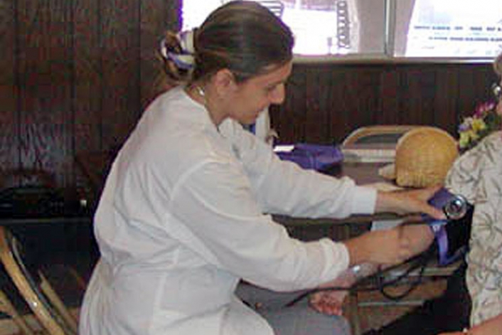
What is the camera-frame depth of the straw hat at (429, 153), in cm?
327.0
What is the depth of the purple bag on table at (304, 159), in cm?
358.2
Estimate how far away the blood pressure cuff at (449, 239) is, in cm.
297.1
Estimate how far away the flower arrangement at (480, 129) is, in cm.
344.9
